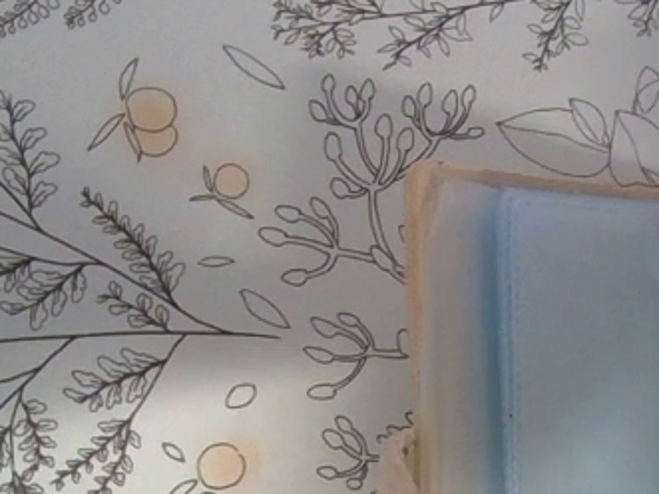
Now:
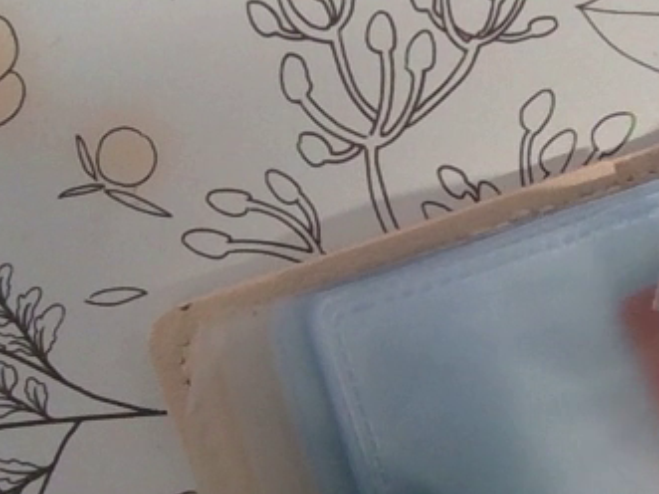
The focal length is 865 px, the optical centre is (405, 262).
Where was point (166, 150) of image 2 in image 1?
[254, 179]
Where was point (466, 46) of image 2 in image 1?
[431, 139]
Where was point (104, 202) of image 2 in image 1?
[215, 205]
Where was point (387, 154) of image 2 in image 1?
[381, 195]
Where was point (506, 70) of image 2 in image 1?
[453, 155]
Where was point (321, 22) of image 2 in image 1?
[350, 117]
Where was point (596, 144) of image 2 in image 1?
hidden
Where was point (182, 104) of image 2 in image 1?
[266, 154]
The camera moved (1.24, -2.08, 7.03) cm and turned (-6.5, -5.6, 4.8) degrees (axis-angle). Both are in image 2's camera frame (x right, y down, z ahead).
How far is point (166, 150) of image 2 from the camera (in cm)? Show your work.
Match in image 1: (254, 179)
Lens distortion: small
With the camera's turn undone = (254, 179) rotated by (6.5, 5.6, -4.8) degrees = (328, 90)
Shift in x = 328 - 166 = 162 px
Pixels from centre = 328 - 405 = -77 px
Depth = (focal length × move right - pixels from centre × move ahead) / shift = (865 × 1.24 - (-77) × 7.03) / 162 = (1072.6 - (-541.31)) / 162 = 1613.91 / 162 = 10.0 cm
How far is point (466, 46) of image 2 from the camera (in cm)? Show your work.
Match in image 1: (431, 139)
Lens distortion: small
With the camera's turn undone = (431, 139) rotated by (6.5, 5.6, -4.8) degrees = (503, 30)
Shift in x = 503 - 466 = 37 px
Pixels from centre = 503 - 405 = 98 px
Depth = (focal length × move right - pixels from centre × move ahead) / shift = (865 × 1.24 - 98 × 7.03) / 37 = (1072.6 - 688.94) / 37 = 383.66 / 37 = 10.4 cm
